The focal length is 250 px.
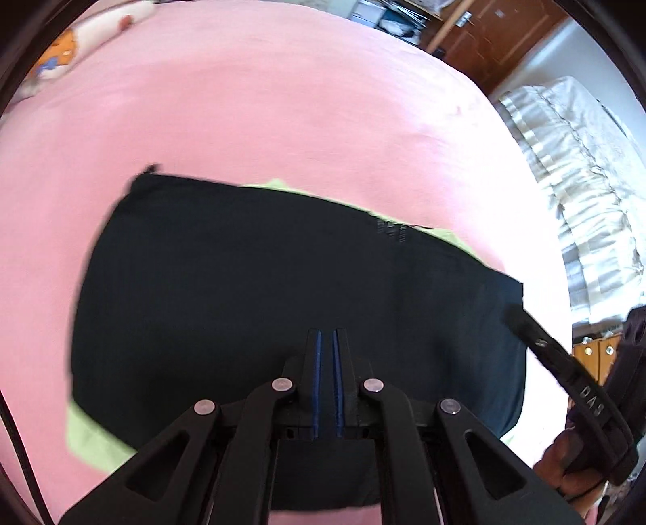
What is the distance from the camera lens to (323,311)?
0.774 feet

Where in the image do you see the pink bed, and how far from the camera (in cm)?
[283,101], 34.1 cm

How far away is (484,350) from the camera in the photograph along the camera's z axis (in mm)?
284

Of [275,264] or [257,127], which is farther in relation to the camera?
[257,127]

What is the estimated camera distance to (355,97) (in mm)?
413

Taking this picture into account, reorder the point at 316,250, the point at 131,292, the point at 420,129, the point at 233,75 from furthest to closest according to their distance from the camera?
the point at 420,129, the point at 233,75, the point at 316,250, the point at 131,292

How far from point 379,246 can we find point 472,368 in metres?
0.204

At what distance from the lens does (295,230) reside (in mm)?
254

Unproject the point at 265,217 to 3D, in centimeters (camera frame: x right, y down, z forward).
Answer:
(-5.9, -5.7, 24.9)

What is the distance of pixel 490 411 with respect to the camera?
10.18 inches

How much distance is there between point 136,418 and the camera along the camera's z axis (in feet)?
0.491

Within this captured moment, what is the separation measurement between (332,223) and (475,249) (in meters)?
0.268

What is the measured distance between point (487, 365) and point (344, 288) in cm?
24.2

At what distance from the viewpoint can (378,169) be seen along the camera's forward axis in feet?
1.139

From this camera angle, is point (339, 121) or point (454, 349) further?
point (339, 121)

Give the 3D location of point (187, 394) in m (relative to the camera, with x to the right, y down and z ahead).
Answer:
(-0.117, 0.106, 0.176)

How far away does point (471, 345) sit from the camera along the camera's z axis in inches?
10.96

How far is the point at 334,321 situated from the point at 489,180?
551 millimetres
